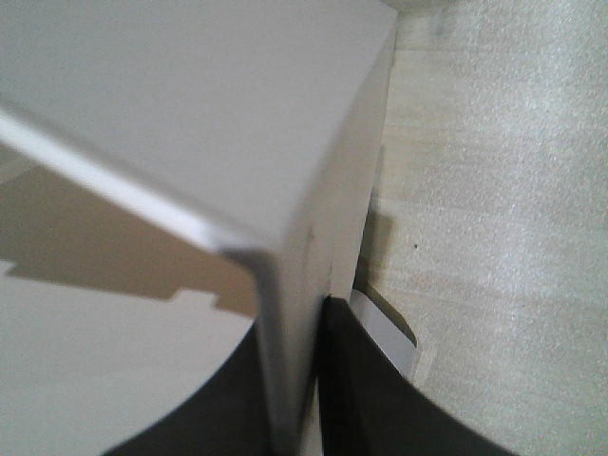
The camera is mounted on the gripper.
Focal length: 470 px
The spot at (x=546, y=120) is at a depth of 75.2 cm.
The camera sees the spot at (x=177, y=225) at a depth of 6.6 cm.
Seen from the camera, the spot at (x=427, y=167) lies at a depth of 81.5 cm.
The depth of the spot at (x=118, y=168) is 7.2 cm.
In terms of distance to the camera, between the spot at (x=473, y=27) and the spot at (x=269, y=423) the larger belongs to the spot at (x=473, y=27).
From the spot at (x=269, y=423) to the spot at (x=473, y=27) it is 82.7 cm.
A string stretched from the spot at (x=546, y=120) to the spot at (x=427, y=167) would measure 19.2 cm.
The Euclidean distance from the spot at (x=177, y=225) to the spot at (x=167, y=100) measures 3.1 cm.
